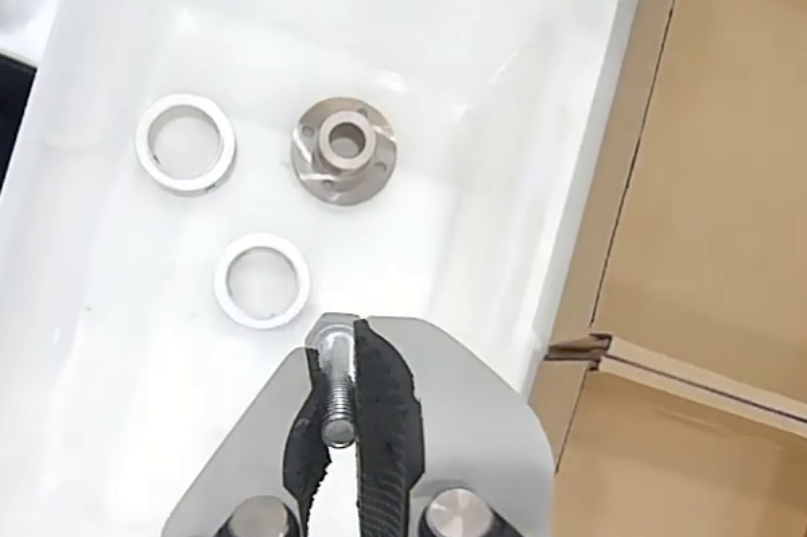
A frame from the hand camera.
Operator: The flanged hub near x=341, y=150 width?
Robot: 55 mm
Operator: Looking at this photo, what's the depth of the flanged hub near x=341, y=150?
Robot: 340 mm
